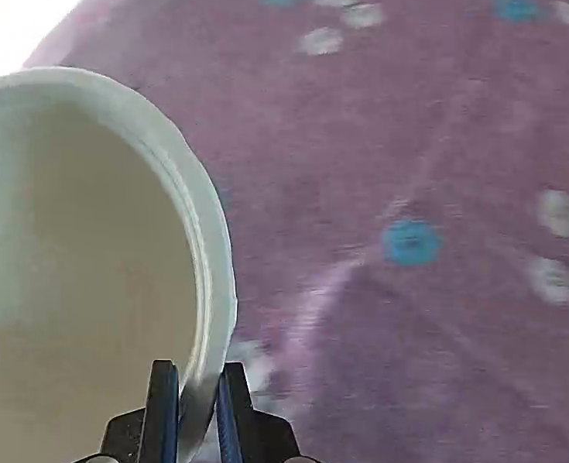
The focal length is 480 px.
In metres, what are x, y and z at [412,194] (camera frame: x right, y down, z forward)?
(0.054, -0.015, 0.195)

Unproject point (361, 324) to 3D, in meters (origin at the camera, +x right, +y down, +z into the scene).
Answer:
(0.031, 0.036, 0.183)

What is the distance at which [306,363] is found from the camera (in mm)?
183

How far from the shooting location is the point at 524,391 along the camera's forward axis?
16.3 cm

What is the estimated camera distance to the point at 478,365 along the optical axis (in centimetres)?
17.0

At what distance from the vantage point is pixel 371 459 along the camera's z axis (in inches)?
6.53

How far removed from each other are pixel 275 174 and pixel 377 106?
2.23 inches

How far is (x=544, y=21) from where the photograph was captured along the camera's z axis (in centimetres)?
20.2

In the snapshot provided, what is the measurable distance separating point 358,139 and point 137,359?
13.0cm

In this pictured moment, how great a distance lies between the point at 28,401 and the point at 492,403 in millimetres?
178

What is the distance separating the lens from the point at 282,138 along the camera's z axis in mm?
215

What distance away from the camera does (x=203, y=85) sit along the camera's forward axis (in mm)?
232

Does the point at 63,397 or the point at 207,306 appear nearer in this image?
the point at 207,306

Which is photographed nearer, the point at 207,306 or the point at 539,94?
the point at 207,306

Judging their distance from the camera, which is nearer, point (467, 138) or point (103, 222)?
point (103, 222)

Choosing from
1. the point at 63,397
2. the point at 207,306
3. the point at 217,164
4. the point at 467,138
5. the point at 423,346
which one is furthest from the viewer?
the point at 217,164

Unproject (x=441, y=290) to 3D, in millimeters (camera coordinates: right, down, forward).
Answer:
(63, 23, 181)

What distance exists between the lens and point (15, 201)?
6.22 inches

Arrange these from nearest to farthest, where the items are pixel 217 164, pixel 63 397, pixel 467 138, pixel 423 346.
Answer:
pixel 63 397, pixel 423 346, pixel 467 138, pixel 217 164

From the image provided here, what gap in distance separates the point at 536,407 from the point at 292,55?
193 millimetres

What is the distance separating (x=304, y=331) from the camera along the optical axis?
187 mm

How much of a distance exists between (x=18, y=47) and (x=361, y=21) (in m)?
1.648

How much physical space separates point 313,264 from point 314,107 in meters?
0.074
